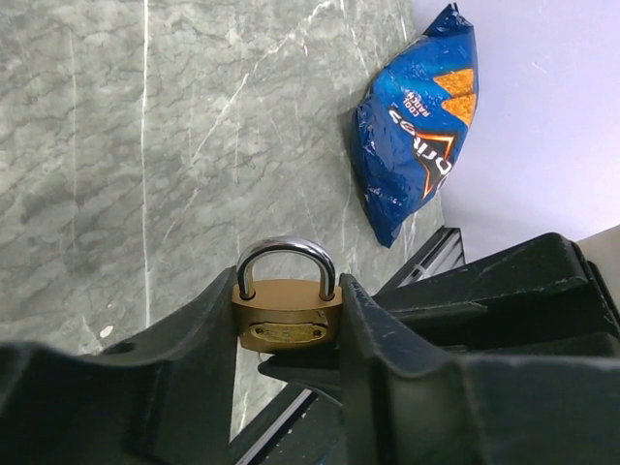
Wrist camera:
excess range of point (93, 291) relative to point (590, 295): 3.4 inches
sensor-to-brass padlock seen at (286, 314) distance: 4.9 inches
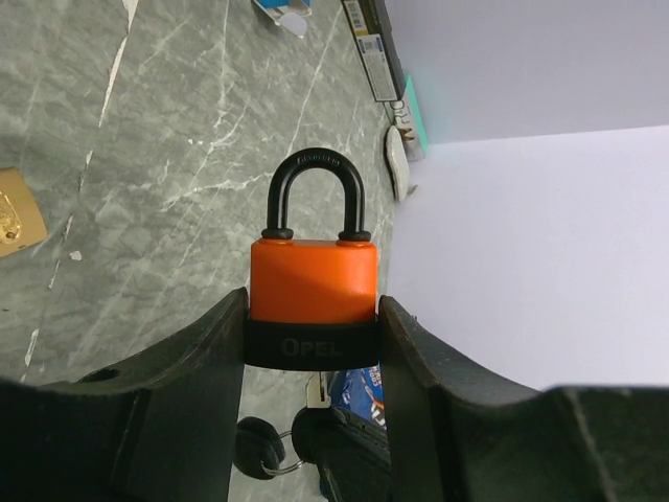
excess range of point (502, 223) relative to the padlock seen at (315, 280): 24.9 inches
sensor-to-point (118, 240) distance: 9.9 inches
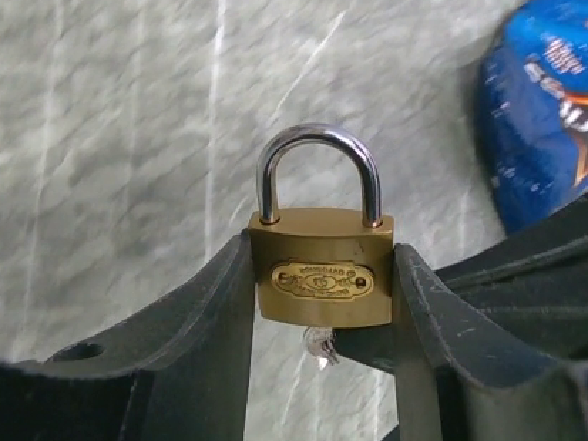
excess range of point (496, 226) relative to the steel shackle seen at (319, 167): 4.8 inches
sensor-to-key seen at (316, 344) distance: 6.5 inches
